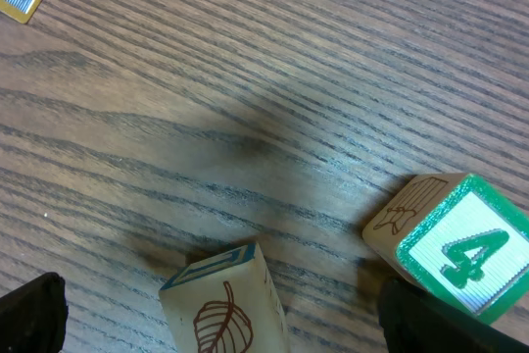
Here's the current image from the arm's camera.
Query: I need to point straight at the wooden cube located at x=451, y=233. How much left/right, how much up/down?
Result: right 5.7cm, then up 2.4cm
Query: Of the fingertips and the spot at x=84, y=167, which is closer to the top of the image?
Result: the spot at x=84, y=167
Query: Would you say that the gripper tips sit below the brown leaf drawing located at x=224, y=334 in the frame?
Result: no
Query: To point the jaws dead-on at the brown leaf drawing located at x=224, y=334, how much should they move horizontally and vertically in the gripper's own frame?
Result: left 0.1cm, then down 0.5cm
